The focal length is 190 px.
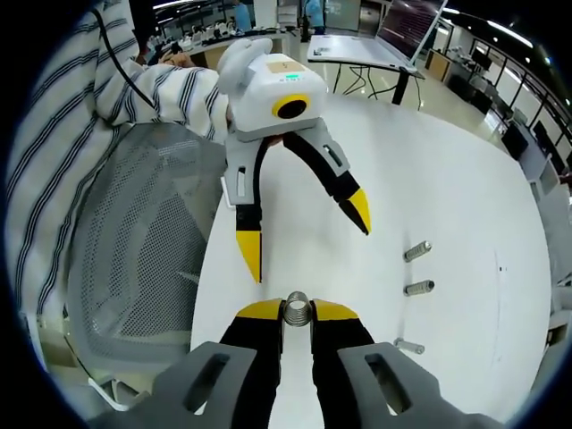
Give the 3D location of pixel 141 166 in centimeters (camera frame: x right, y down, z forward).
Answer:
(-22.2, -7.6, 20.2)

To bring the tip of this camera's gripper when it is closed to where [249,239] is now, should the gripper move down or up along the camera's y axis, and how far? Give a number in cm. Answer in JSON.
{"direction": "up", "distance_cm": 4.5}

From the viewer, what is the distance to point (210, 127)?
8.03 inches

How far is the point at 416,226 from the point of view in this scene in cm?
26.3

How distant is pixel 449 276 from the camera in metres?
0.221

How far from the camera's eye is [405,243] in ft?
0.825

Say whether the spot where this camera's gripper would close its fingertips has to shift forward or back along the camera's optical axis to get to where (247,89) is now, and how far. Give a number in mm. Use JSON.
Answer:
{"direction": "back", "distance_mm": 23}

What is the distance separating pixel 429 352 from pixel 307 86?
1.156ft

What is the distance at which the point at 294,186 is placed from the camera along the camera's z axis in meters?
0.301

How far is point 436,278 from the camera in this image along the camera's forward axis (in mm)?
223

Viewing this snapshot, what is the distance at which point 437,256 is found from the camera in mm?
238

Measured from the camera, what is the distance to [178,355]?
0.180 meters

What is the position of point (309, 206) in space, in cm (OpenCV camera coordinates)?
(2.4, -1.9, 28.4)

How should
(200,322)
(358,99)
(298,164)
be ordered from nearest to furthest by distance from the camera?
(200,322)
(298,164)
(358,99)

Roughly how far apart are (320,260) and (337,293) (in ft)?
0.165

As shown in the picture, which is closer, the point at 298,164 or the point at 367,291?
the point at 367,291

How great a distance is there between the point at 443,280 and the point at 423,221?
0.350 ft

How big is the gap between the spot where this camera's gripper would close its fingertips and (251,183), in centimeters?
10.3

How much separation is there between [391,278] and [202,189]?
0.330m

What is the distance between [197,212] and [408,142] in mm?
459

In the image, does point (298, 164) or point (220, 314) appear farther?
point (298, 164)

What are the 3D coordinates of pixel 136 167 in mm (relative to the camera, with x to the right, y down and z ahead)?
(-225, -73, 194)

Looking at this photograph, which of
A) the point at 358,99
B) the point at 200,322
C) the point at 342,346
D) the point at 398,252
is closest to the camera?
the point at 342,346

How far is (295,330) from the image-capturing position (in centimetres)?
20.7

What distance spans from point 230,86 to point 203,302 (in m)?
0.254

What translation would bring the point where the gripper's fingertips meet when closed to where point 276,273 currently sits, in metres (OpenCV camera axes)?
(-0.027, 0.011, 0.115)
